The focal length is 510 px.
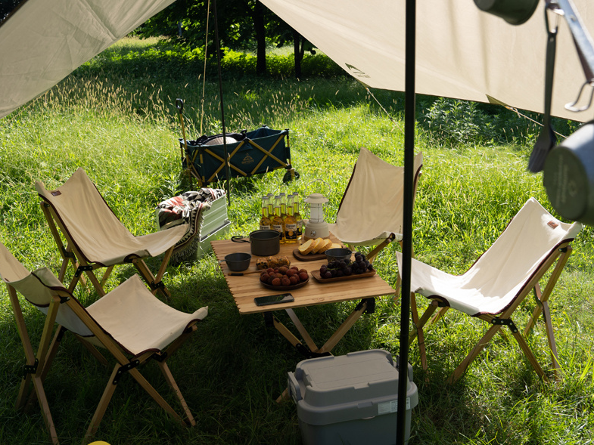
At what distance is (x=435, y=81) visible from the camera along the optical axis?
370cm

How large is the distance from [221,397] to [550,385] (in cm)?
176

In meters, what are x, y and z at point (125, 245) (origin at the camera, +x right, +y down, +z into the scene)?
(-1.29, 0.17, 3.87)

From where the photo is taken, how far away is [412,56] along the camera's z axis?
104 centimetres

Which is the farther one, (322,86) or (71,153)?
(322,86)

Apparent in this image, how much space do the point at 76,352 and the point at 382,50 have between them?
2841 mm

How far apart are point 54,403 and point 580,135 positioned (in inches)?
113

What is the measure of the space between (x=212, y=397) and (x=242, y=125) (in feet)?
19.0

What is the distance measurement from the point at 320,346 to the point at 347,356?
0.81 metres

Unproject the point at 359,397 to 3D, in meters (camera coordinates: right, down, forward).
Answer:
(0.27, 0.75, 2.20)

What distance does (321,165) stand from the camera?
6487 millimetres

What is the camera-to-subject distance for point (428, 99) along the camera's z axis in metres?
9.85

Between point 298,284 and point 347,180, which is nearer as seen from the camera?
point 298,284

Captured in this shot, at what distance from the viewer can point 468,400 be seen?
8.90 feet

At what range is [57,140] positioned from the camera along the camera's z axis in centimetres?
626

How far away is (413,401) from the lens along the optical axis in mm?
2214

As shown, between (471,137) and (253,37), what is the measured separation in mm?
9010

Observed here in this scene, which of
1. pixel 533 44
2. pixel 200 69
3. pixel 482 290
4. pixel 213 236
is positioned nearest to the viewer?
pixel 533 44

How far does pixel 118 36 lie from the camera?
11.5 feet

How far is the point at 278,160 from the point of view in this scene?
585 cm

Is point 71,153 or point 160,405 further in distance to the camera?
point 71,153

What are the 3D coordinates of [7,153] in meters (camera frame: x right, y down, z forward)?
(-3.22, -0.76, 5.69)

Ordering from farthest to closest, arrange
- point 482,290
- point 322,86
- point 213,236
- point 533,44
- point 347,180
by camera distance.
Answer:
point 322,86 > point 347,180 > point 213,236 > point 482,290 > point 533,44
